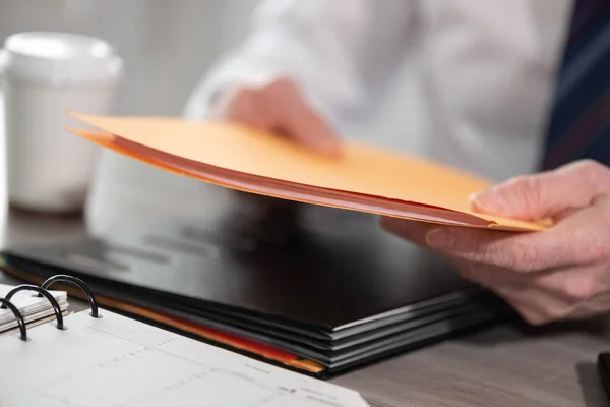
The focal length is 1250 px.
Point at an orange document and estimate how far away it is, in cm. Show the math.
Position in the image: (300, 170)
Opposite edges: (68, 129), (544, 223)
Apparent size = √((544 − 68)² + (223 − 129)²) = 485 px
Physical size ≈ 28.5 cm
Depth = focal length × physical size ÷ apparent size = 1250 × 28.5 ÷ 485 = 73.5 cm
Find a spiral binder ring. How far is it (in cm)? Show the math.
Position in the image: (76, 284)
Opposite edges: (49, 277), (97, 302)
Apparent size = √((97 − 49)² + (302 − 277)²) = 54 px
Physical size ≈ 2.7 cm
Depth = focal length × physical size ÷ apparent size = 1250 × 2.7 ÷ 54 = 62.5 cm
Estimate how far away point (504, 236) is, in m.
0.70
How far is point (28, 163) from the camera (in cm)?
92.9
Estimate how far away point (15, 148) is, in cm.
93.2
